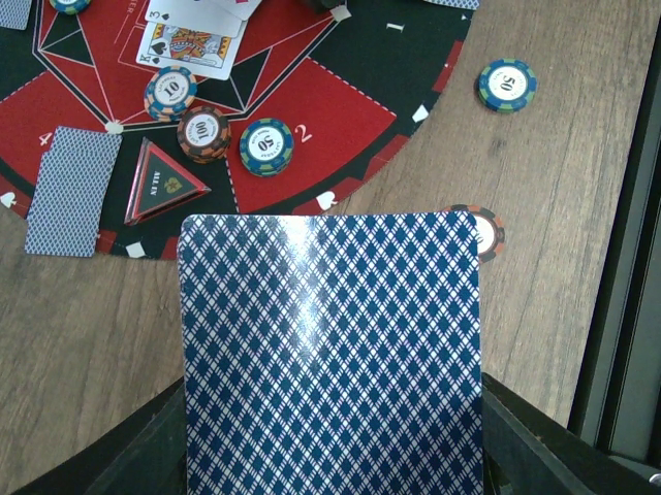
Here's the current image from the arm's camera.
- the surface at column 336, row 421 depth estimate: 7.8 cm.
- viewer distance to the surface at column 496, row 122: 29.4 cm.
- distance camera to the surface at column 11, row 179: 33.3 cm.
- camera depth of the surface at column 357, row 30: 31.6 cm.
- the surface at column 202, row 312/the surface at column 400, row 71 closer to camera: The surface at column 202, row 312.
